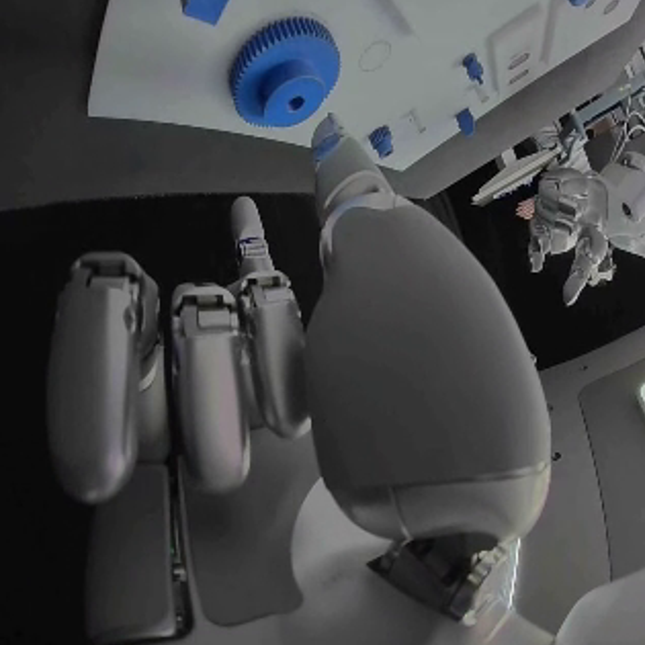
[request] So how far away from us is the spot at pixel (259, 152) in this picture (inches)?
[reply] 7.7 inches
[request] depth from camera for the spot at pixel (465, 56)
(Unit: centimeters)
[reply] 15.7 centimeters
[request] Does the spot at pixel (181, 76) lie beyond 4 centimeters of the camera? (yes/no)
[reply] yes
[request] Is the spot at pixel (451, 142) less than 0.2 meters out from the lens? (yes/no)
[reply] no
